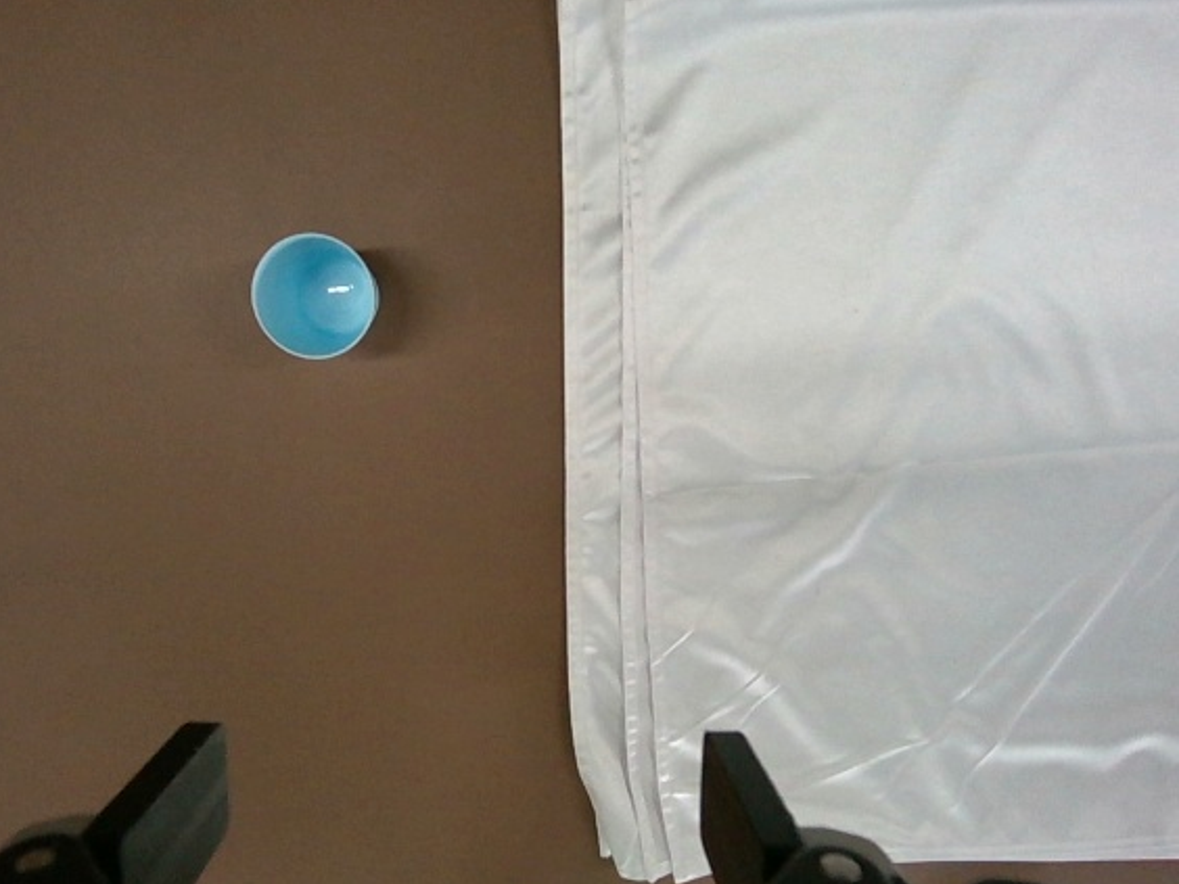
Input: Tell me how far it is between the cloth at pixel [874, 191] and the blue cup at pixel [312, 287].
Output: Roughly 0.405 m
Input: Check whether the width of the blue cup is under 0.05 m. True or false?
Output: False
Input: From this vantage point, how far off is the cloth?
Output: Roughly 0.569 m
